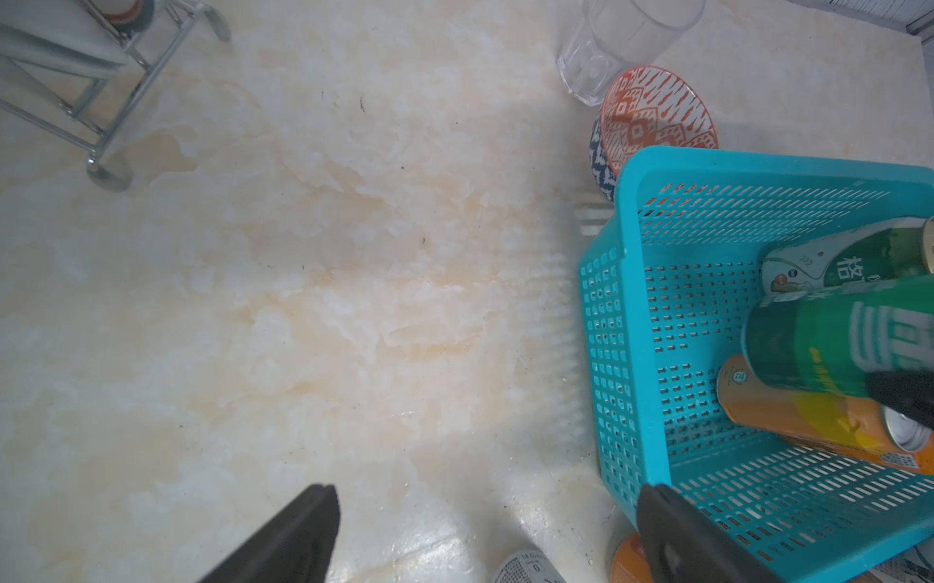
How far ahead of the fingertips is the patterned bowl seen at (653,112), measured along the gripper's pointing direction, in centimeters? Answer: ~25.0 cm
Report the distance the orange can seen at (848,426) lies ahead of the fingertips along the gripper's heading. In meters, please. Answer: ~0.101 m
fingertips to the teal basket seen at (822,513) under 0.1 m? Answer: nope
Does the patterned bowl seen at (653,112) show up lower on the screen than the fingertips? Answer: nope
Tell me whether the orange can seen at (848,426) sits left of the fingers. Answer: nope
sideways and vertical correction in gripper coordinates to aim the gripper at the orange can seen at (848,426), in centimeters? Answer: right by 25.2 cm and down by 8.0 cm
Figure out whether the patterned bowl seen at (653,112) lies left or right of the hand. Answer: right
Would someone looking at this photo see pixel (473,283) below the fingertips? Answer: nope
